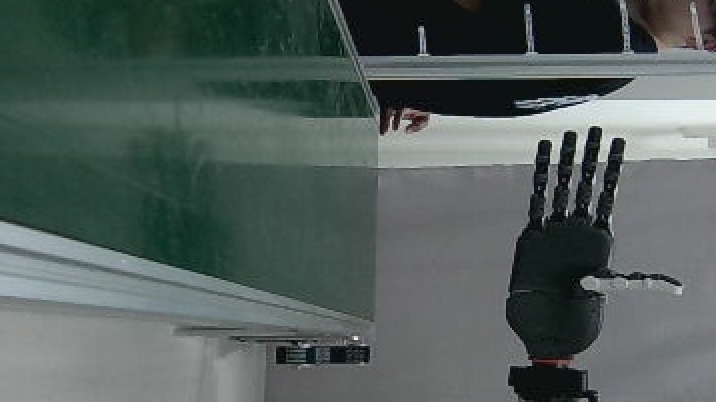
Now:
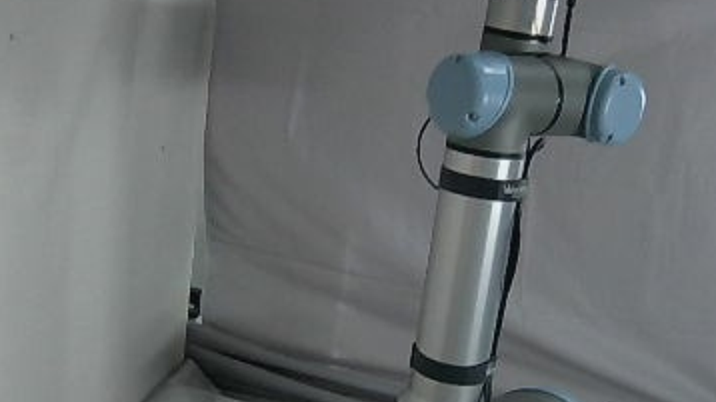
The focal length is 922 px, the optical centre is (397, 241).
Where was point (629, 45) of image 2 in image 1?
out of view
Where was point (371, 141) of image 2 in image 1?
out of view
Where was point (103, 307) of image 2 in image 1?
out of view
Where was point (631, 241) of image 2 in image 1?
out of view
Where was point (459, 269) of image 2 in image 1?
out of view
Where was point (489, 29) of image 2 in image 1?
out of view
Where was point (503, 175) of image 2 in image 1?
out of view
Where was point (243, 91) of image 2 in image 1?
out of view
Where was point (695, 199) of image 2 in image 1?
out of view
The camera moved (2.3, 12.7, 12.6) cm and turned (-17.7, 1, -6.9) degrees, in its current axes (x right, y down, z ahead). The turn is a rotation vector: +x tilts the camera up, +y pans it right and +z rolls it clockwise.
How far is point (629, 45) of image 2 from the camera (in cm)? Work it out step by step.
Match in image 1: out of view, so can't triangulate
Depth ≈ 128.5 cm
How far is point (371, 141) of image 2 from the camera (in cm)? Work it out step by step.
Match in image 1: out of view, so can't triangulate
Depth ≈ 134.0 cm
